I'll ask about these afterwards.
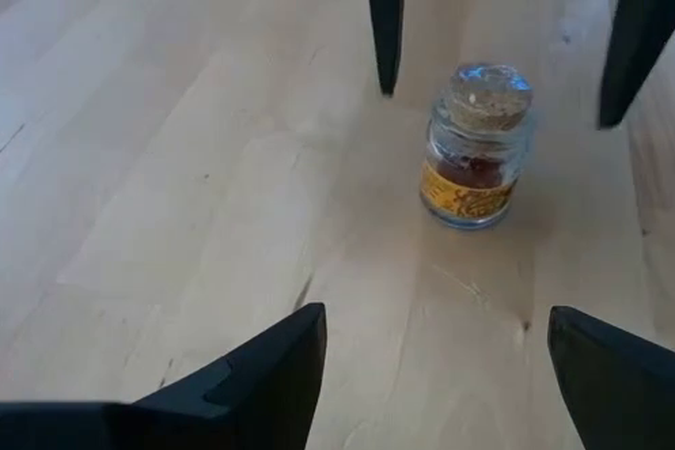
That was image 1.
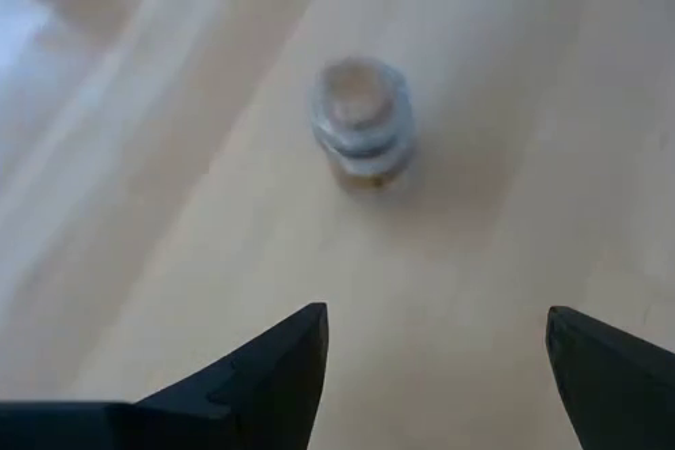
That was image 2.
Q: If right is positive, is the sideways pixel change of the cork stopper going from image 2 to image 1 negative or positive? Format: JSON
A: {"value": "positive"}
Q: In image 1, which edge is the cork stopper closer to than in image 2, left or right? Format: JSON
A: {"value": "right"}
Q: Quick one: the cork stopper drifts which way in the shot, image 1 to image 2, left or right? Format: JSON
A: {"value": "left"}
